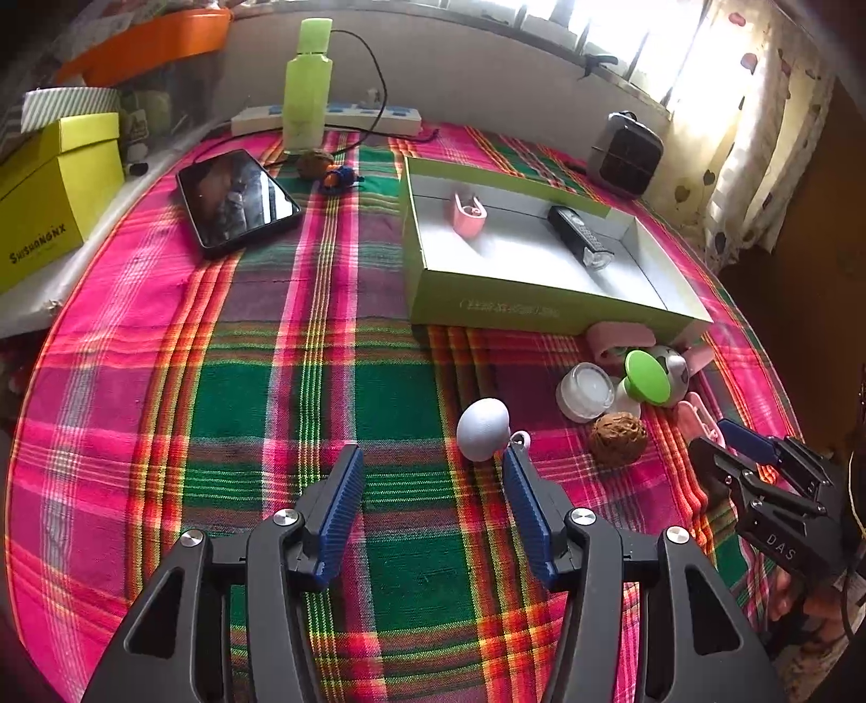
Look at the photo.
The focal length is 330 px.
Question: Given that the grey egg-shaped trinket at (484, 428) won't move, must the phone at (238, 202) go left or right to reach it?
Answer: Right

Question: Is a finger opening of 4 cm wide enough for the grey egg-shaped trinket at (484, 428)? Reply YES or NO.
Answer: YES

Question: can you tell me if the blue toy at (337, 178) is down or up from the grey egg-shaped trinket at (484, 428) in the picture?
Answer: Up

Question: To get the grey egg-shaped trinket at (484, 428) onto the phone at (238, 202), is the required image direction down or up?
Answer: Up

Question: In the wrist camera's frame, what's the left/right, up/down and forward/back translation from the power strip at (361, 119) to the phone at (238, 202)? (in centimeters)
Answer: Left by 5.1 cm, down by 19.1 cm and back by 13.5 cm

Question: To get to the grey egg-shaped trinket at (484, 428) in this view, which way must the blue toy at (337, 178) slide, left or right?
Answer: Right

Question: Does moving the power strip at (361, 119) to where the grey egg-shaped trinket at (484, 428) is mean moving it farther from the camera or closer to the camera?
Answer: Closer

